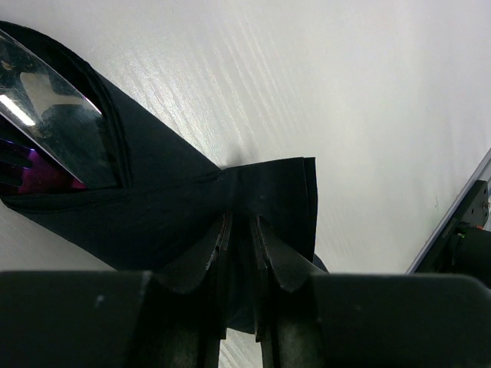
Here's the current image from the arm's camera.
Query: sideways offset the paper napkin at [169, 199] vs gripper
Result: 3.1 cm left, approximately.
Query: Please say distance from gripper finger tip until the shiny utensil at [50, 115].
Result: The gap is 9.0 cm.
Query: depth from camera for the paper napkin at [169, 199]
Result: 13.3 cm from the camera.
